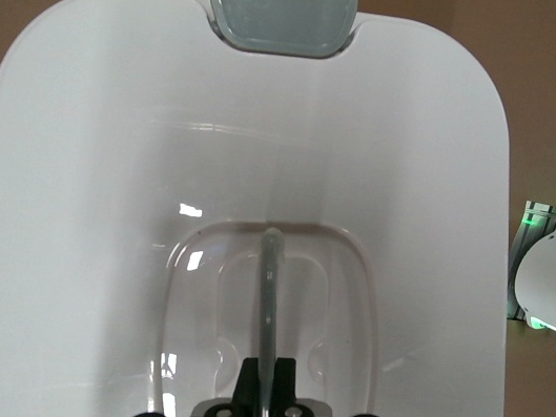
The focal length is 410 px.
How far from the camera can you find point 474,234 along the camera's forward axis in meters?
0.195

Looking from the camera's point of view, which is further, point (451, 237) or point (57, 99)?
point (451, 237)

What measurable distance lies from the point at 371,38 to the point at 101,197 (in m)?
0.141

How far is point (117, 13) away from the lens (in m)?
0.170

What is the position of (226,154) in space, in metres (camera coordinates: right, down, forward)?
(-0.024, -0.025, 0.193)

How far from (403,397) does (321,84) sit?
0.158 metres

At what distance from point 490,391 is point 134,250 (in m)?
0.185

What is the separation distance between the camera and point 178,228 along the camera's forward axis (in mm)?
194

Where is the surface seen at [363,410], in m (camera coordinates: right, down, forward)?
(0.042, 0.101, 0.196)

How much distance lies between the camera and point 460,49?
18.8 cm

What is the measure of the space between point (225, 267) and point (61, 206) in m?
0.075

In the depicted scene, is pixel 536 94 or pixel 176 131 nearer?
pixel 176 131

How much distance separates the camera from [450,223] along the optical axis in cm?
19.6

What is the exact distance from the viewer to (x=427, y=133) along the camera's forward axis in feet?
0.636

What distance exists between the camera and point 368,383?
0.648 ft

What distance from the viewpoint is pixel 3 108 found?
0.165 metres

